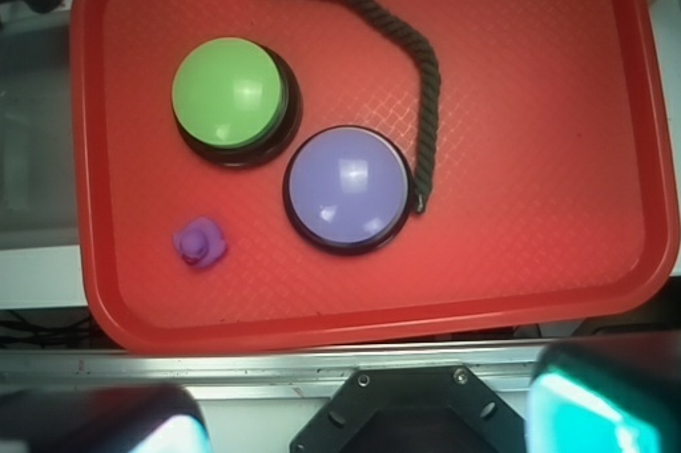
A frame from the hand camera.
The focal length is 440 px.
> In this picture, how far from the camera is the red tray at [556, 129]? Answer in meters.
0.311 m
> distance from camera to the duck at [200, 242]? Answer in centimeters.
28.3 cm
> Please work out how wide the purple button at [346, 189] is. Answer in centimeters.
8.0 cm
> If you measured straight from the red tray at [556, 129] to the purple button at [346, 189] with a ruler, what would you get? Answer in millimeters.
160 mm
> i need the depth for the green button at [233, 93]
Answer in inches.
10.7 in
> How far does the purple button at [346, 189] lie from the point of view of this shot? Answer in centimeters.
27.4 cm
